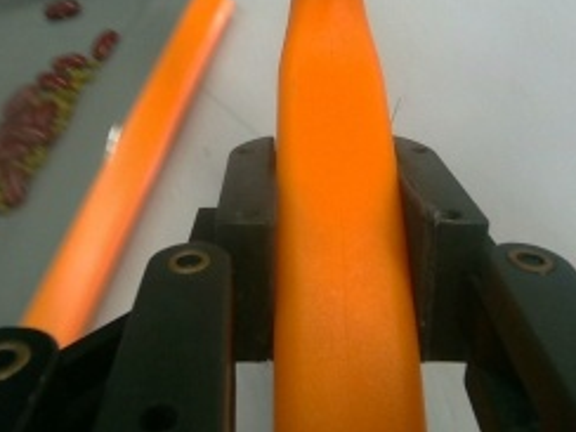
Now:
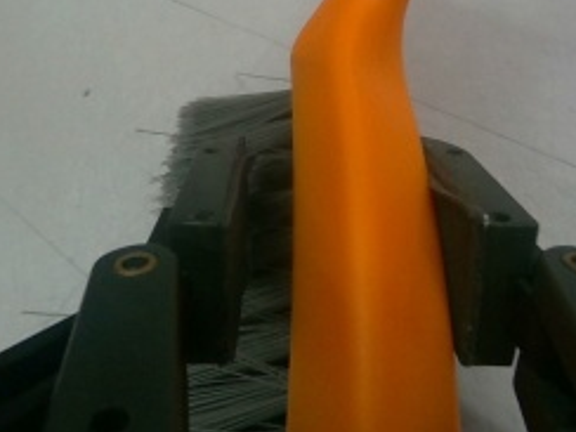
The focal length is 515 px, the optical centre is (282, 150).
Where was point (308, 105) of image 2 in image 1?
moved
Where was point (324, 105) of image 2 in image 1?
moved
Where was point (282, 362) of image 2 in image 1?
out of view
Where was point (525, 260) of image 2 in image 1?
on the gripper
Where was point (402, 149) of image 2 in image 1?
moved
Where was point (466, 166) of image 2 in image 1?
on the gripper
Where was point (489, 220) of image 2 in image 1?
on the gripper
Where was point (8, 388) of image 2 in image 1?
on the gripper
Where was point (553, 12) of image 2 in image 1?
out of view
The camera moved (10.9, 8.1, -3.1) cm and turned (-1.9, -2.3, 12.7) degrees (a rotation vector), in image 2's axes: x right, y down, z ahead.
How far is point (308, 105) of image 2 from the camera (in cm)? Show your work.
Match in image 1: it moved, so can't triangulate
Estimated depth: about 10.0 cm
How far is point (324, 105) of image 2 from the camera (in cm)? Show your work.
Match in image 1: it moved, so can't triangulate
Estimated depth: about 9.6 cm
